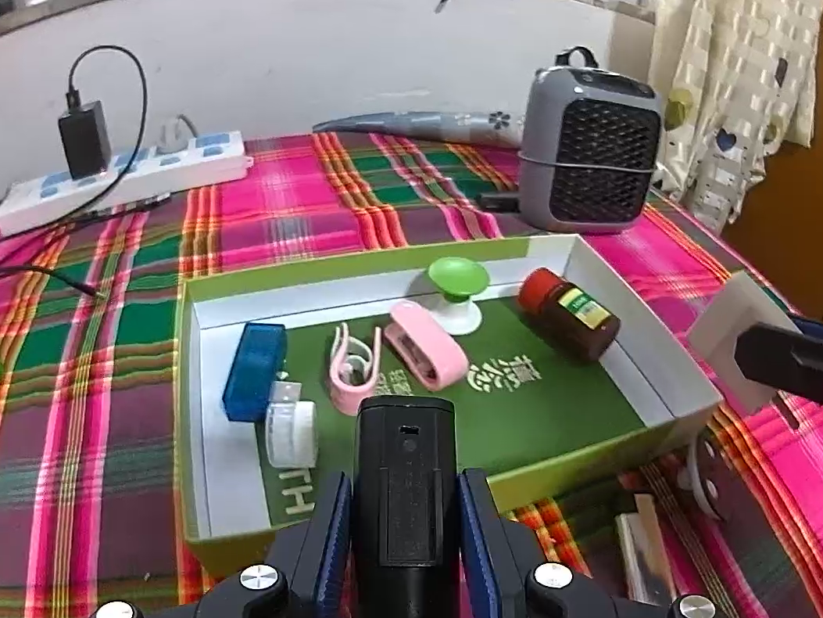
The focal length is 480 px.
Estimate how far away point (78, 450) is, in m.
0.194
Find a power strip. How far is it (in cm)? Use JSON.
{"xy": [127, 185], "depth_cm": 35.9}
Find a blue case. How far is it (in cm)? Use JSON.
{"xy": [254, 370], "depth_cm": 21.4}
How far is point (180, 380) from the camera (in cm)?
18.5
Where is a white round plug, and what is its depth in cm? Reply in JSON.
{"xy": [291, 431], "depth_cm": 18.2}
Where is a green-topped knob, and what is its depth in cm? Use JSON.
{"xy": [457, 292], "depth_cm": 24.4}
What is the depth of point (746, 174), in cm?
76.5
